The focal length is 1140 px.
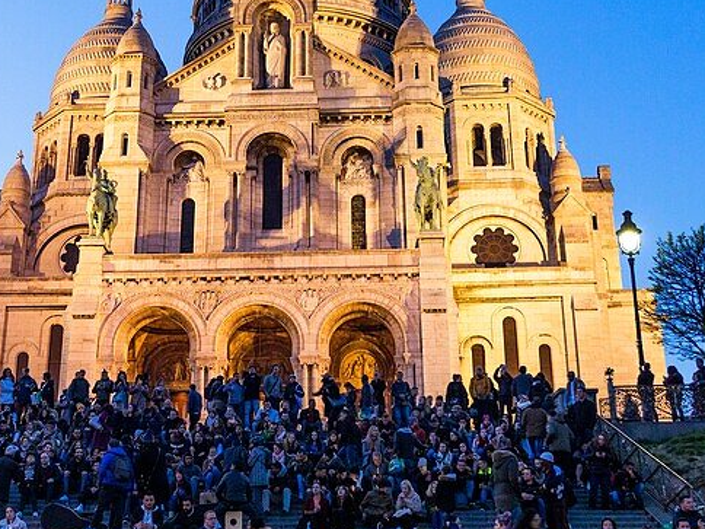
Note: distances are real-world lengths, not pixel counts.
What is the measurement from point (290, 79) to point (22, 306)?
14.5 meters

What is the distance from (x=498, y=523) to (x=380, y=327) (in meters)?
25.3

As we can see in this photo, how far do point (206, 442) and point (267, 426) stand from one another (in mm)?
1557

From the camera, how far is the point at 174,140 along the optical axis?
4223 cm

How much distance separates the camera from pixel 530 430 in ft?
70.1

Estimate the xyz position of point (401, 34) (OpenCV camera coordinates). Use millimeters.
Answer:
(1849, -8821, 43683)

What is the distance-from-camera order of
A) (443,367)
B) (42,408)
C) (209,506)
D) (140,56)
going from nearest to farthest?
(209,506) < (42,408) < (443,367) < (140,56)

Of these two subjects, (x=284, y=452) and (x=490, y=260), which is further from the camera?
(x=490, y=260)

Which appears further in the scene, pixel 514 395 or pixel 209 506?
pixel 514 395

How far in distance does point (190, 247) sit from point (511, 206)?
52.9ft

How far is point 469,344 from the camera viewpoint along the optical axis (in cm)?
4502

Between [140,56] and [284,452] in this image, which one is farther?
[140,56]

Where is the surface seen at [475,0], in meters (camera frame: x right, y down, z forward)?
(6.42, -13.84, 60.02)

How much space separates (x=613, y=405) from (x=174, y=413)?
11409 mm

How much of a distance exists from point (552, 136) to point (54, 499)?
4135 cm

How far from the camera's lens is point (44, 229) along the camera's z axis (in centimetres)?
5162

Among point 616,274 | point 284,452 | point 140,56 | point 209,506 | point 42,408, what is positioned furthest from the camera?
point 616,274

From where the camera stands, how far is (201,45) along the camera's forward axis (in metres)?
52.9

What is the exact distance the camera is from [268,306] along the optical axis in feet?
121

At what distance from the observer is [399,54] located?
1693 inches

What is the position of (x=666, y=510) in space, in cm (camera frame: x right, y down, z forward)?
(543, 427, 2025)

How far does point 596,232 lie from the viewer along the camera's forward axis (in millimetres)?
54477

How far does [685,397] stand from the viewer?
93.0 ft
